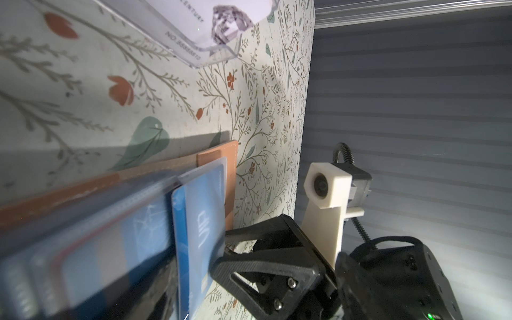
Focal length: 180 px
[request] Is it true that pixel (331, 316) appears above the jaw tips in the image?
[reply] No.
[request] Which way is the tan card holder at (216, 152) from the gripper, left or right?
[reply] Left.
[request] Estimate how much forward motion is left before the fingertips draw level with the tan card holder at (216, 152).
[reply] 7.4 cm.
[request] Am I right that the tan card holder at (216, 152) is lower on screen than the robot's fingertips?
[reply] No.
